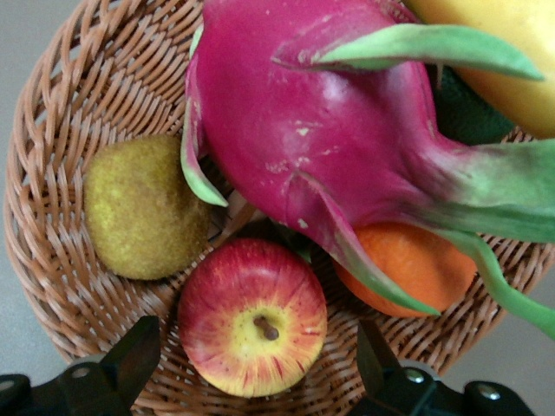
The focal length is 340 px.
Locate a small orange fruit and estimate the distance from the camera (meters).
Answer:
(408, 269), 0.148 meters

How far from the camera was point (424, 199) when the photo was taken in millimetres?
124

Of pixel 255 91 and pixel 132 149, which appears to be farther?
pixel 132 149

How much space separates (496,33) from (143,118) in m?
0.161

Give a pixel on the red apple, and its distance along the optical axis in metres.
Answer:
(253, 316), 0.146 metres

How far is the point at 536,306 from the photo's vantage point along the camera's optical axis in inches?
5.18

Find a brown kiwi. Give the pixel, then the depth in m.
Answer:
(143, 209), 0.142 m

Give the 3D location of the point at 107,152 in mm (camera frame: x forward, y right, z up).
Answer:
(144, -74, 25)

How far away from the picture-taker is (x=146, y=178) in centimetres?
14.3

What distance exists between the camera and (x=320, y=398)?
6.93 inches

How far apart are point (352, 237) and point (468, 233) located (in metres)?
0.051

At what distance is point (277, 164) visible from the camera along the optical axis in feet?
0.384

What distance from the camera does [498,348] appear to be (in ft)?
0.830

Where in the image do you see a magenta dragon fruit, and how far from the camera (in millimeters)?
(321, 130), 111 millimeters

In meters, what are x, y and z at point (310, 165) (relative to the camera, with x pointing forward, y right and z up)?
(0.115, 0.010, 0.016)

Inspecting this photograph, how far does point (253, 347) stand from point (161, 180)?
0.083m

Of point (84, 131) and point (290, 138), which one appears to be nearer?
point (290, 138)

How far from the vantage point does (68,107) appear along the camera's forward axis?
144 millimetres

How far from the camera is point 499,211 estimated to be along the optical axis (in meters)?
0.115

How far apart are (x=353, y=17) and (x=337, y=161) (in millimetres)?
48

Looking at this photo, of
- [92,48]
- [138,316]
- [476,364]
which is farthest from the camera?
[476,364]
